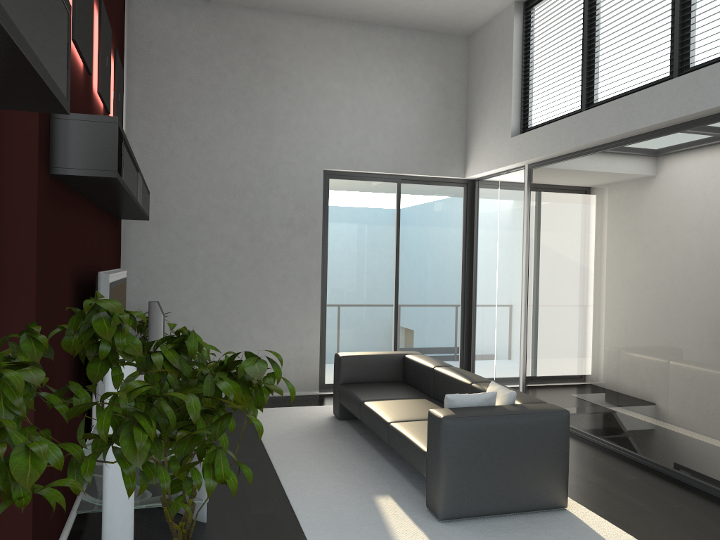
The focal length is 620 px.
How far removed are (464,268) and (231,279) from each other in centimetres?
300

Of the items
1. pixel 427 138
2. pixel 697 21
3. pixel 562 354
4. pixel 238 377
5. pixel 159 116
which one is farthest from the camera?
pixel 427 138

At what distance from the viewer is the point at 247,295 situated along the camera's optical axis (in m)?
7.23

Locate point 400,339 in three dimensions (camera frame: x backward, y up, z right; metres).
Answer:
(-7.90, -0.89, 0.51)

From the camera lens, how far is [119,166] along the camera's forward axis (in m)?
4.55

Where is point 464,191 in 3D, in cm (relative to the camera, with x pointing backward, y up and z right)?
(-811, 102, 136)

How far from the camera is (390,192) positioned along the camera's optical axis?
25.6 ft

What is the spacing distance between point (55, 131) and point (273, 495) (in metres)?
2.66

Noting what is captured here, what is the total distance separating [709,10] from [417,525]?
4.13 meters

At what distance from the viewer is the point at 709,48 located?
452cm

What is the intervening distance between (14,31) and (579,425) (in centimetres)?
577

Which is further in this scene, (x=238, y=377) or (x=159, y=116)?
(x=159, y=116)

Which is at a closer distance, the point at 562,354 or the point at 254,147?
the point at 562,354

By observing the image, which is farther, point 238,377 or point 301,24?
point 301,24

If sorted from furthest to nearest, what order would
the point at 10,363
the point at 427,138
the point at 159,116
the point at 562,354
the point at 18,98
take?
the point at 427,138
the point at 159,116
the point at 562,354
the point at 18,98
the point at 10,363

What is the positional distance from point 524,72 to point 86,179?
17.0ft

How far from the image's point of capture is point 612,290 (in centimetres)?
546

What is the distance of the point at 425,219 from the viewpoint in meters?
7.96

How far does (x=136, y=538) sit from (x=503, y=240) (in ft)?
16.9

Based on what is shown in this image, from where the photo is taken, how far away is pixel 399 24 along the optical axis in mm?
7590

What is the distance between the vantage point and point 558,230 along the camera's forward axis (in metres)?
6.25

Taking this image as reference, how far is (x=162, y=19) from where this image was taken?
691 cm

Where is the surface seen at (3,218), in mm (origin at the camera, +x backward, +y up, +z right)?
(-2717, 225, -1552)
